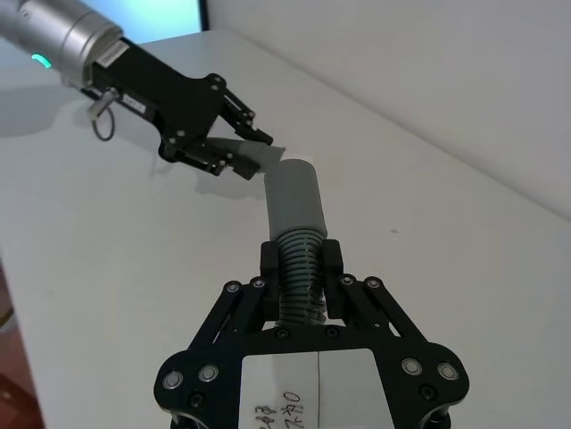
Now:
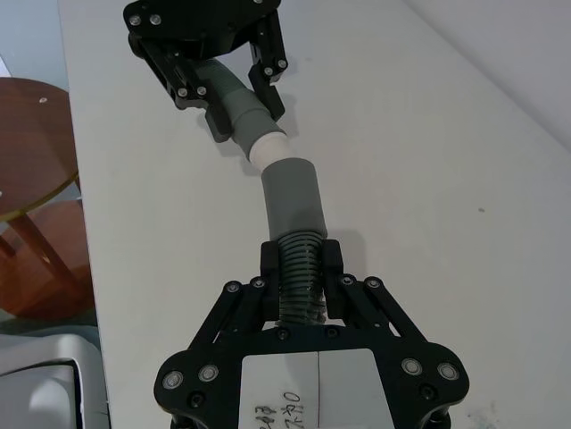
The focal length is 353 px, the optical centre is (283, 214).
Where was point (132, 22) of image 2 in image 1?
moved
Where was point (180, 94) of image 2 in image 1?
moved
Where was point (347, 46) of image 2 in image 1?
hidden
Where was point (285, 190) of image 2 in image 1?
moved
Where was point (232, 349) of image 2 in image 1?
on the gripper
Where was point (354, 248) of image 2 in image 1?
hidden
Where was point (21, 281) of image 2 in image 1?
out of view
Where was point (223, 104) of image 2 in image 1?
moved
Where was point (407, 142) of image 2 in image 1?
hidden
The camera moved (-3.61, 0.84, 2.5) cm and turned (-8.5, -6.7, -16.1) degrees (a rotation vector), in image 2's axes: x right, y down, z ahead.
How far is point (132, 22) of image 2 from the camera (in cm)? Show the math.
Match in image 1: it moved, so can't triangulate
Depth by eye ≈ 19.6 cm
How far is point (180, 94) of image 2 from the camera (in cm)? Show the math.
Match in image 1: it moved, so can't triangulate
Depth by eye ≈ 20.6 cm
